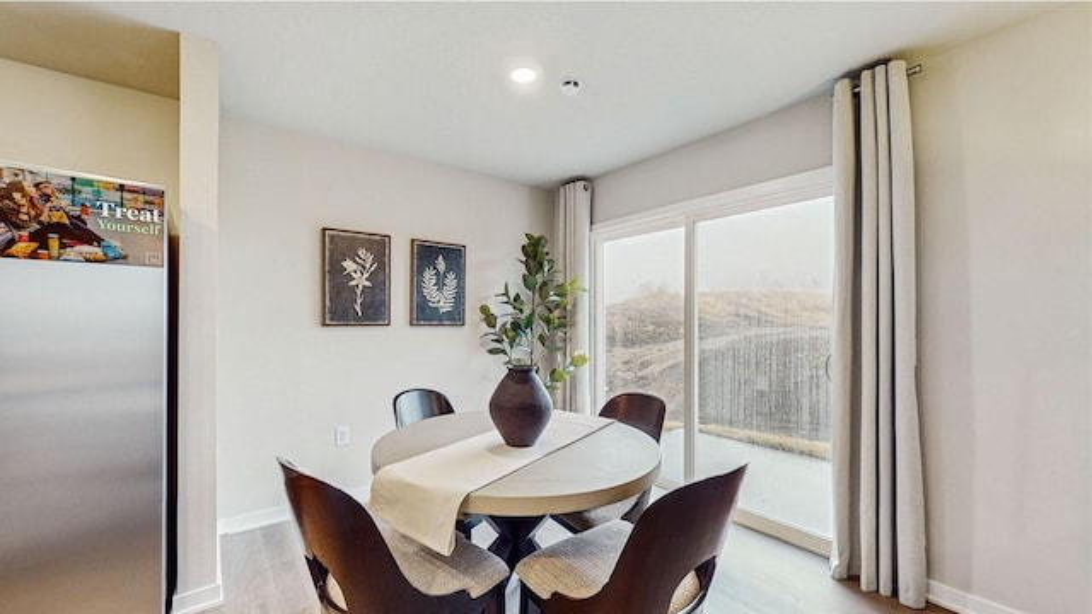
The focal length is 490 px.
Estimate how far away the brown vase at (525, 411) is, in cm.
174.2
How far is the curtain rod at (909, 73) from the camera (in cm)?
210.9
